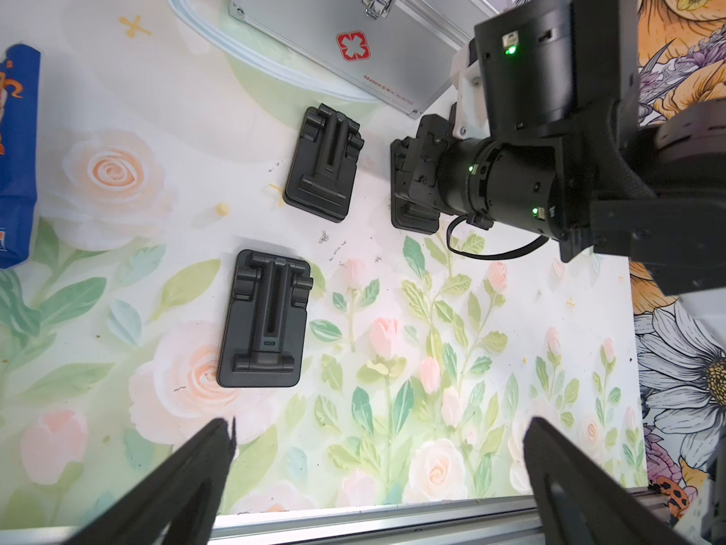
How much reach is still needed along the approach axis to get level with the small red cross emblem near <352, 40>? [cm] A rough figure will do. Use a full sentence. The small red cross emblem near <352, 40> lies ahead of the gripper tips, along the gripper axis, by 34 cm.
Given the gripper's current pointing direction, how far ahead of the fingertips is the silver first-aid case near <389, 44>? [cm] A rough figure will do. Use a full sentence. Ignoring sideways offset, the silver first-aid case near <389, 44> is ahead of the fingertips along the gripper's axis by 34 cm.
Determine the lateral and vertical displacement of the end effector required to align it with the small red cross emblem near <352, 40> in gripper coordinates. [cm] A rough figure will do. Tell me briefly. You'd move 3 cm to the left and 14 cm up.
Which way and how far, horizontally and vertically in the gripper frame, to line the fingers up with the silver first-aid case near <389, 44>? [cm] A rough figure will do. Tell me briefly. It's 1 cm to the right and 14 cm up.
